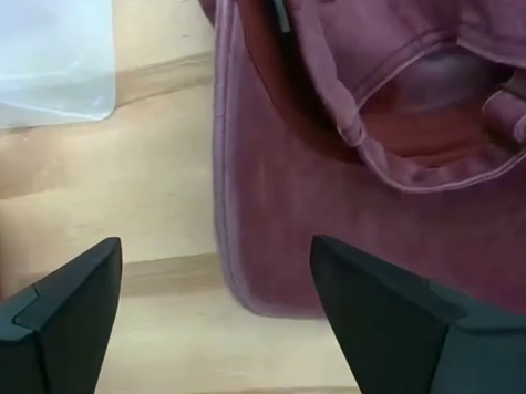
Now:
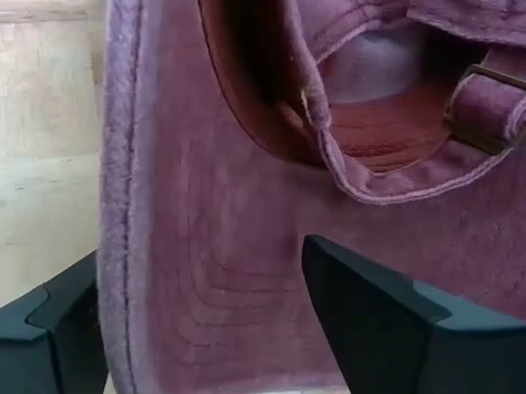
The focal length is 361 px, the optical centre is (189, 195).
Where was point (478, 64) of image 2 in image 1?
[505, 82]
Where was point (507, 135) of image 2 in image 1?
[519, 140]
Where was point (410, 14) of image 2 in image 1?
[458, 41]
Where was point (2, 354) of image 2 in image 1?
on the gripper
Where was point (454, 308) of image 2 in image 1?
on the gripper
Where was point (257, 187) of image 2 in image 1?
[324, 181]
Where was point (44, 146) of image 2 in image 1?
[196, 160]
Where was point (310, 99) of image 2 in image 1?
[346, 127]
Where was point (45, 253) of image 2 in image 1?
[198, 221]
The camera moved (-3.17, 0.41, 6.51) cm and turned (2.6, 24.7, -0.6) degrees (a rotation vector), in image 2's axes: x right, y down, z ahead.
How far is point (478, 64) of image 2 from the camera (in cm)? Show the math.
Match in image 1: (505, 82)
Lens distortion: too large to triangulate
Estimated depth ≈ 10.2 cm
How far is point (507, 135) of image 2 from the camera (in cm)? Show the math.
Match in image 1: (519, 140)
Lens distortion: too large to triangulate
Estimated depth ≈ 9.3 cm
